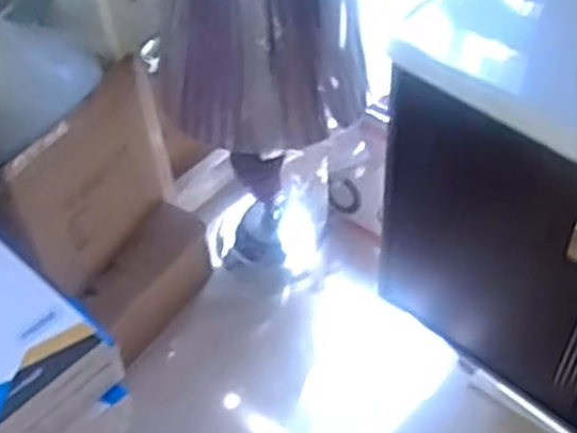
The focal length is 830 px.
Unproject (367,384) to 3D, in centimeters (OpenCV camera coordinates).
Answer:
(14.2, 30.3, 149.9)

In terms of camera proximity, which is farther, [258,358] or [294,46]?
[258,358]

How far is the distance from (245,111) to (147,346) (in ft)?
1.677

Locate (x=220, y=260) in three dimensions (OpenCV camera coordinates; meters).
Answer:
(-0.136, 0.088, 1.644)

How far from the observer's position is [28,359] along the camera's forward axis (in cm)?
94.3

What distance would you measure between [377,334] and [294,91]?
22.23 inches

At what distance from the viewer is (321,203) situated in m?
1.470

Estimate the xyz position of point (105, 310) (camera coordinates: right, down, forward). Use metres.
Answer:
(-0.323, 0.166, 1.445)

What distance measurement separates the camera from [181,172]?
1615 mm

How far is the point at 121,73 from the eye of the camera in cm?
130.2

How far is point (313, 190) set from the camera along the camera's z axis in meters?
1.440

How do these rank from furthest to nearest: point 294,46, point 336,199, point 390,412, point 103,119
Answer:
point 336,199, point 390,412, point 103,119, point 294,46

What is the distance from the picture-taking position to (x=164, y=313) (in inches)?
59.89

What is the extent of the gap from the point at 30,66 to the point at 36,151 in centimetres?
13.9

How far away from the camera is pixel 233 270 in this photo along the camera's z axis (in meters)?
1.608

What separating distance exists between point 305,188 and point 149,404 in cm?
46.3

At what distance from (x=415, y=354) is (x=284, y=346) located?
0.243 meters

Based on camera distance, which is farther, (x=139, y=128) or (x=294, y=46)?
(x=139, y=128)

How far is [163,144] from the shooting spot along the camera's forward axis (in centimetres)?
153.2

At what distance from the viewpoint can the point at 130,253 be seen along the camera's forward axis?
4.919 feet

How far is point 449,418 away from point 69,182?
735 millimetres

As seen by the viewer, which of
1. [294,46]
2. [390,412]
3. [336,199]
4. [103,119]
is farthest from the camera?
[336,199]
